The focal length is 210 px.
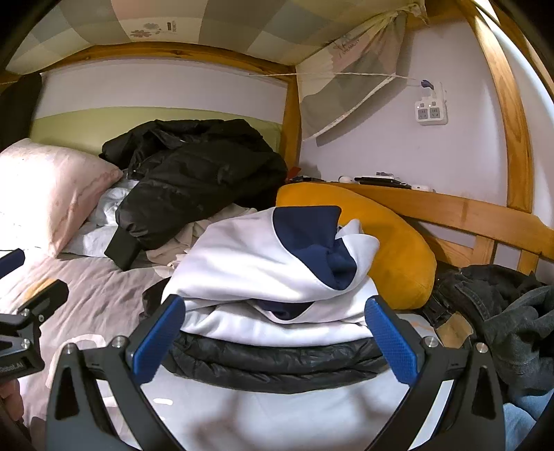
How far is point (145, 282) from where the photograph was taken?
364 millimetres

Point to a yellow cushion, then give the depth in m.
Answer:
(398, 243), 0.327 m

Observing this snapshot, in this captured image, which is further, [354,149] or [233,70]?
[233,70]

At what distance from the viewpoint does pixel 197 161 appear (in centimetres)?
52.4

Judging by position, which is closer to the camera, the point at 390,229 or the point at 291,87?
the point at 390,229

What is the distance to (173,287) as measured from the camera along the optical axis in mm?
164

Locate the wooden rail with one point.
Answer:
(467, 215)

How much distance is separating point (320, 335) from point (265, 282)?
2.87 inches

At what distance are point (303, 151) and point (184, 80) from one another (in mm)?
717

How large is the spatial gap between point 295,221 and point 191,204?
352mm

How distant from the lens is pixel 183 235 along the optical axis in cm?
48.6

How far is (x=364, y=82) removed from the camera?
1.696ft

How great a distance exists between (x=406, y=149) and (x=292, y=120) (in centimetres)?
66.2

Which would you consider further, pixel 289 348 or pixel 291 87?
pixel 291 87

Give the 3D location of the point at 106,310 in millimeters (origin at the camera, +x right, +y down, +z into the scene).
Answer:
(-273, 124, 246)

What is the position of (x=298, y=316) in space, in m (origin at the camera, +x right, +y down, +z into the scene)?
(0.020, 0.071, 0.171)

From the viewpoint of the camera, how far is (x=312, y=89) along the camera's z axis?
2.498ft

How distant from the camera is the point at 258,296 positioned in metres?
0.16

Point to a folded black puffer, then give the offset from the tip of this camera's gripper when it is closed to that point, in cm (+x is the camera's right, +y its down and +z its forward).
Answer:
[277, 361], offset (0.1, 7.7, 3.5)

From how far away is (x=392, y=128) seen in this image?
55.2cm
